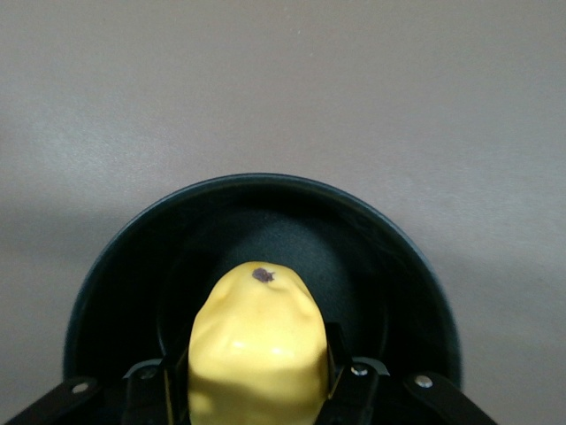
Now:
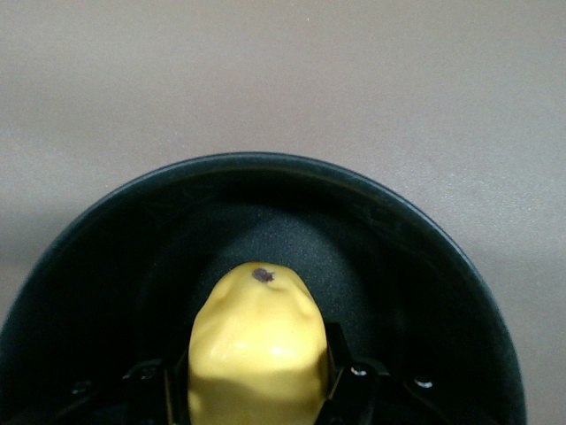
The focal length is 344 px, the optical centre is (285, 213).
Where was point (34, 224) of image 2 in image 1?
[77, 220]
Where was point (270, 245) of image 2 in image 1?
[274, 243]
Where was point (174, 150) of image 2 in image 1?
[196, 161]
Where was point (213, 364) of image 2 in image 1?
moved
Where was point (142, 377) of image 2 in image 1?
on the gripper
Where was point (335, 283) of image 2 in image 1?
[328, 276]
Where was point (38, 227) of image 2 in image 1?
[80, 223]
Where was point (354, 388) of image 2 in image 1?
on the gripper
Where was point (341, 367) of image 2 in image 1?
on the gripper
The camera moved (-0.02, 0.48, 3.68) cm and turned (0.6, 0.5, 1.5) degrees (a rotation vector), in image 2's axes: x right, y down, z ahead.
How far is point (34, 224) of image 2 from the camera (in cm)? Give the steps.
In image 1: (77, 220)
Lens distortion: small
Corrected for the turn = (77, 220) rotated by (-0.6, -0.5, -1.5) degrees = (73, 229)
Shift in x = 73 - 34 = 39 px
Pixels from centre = 73 - 285 = -212 px
Depth = (focal length × move right - pixels from centre × move ahead) / shift = (344 × (-0.02) - (-212) × 3.68) / 39 = (-6.88 - (-780.16)) / 39 = 773.28 / 39 = 19.8 cm
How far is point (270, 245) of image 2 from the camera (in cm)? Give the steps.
In image 1: (274, 243)
Lens distortion: small
Corrected for the turn = (274, 243) rotated by (-0.6, -0.5, -1.5) degrees = (272, 247)
Shift in x = 272 - 270 = 2 px, too small to triangulate
Depth by eye ≈ 18.4 cm
